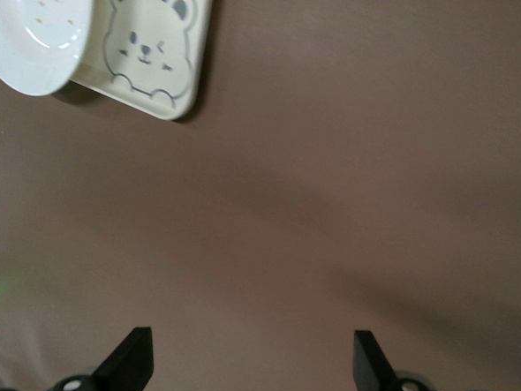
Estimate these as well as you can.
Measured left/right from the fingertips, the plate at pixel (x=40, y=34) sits 248 mm to the left.
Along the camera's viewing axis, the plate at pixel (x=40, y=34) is 371 mm out.
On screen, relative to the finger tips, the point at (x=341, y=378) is lower.
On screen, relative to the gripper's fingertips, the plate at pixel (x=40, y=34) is higher.
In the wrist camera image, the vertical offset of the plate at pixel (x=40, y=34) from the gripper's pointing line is 230 mm up.
